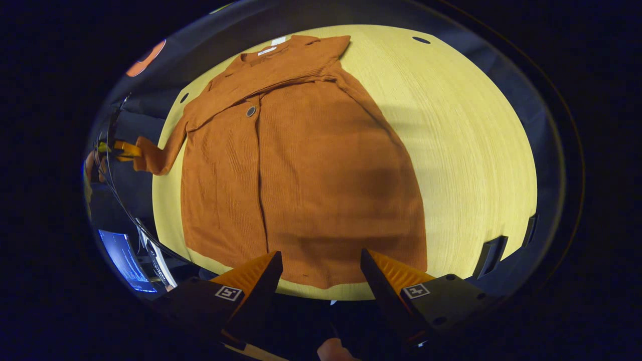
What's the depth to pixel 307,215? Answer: About 20.0 centimetres
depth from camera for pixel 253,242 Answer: About 21.6 centimetres
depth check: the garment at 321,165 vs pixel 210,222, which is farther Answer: Pixel 210,222
